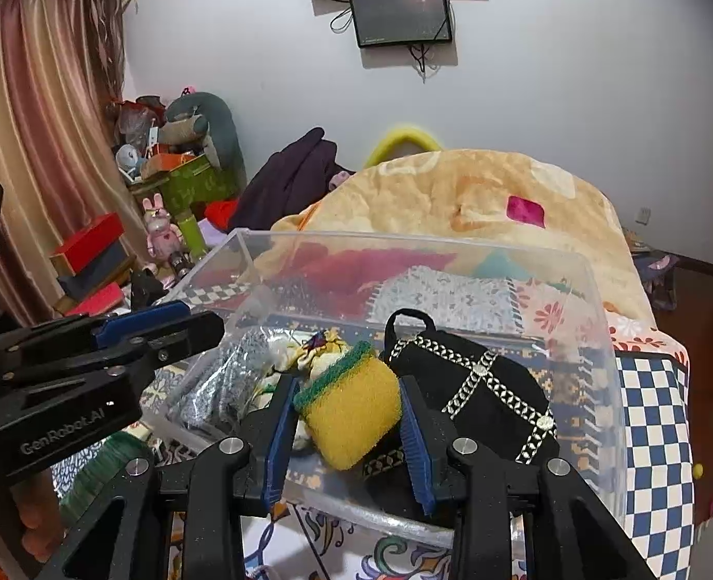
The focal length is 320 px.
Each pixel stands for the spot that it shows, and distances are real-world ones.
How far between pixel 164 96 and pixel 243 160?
2.412 feet

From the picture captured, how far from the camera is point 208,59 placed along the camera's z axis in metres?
1.261

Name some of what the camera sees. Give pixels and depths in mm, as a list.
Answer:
- small patterned pouch [310,354]: 202 mm
- bin [607,379]: 99 mm
- black studded bag [478,385]: 149 mm

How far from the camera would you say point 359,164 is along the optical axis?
1.503 meters

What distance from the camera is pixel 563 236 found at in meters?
0.508

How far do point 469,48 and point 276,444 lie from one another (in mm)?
1486

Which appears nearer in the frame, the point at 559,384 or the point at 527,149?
the point at 559,384

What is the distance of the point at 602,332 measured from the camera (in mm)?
115

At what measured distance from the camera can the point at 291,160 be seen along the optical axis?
2.758ft

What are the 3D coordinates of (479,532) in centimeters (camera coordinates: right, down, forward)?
(2.4, 4.6, 4.5)

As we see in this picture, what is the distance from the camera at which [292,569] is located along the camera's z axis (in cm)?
11.5

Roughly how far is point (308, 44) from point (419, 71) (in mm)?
522

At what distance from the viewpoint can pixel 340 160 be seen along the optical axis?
4.955ft

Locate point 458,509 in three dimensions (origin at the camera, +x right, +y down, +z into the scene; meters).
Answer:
(0.025, 0.051, 0.059)

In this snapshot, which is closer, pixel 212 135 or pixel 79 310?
pixel 79 310

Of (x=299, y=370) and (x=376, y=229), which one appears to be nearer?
(x=299, y=370)

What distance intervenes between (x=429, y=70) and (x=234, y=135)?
1.016 m

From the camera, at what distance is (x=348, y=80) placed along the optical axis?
4.057ft
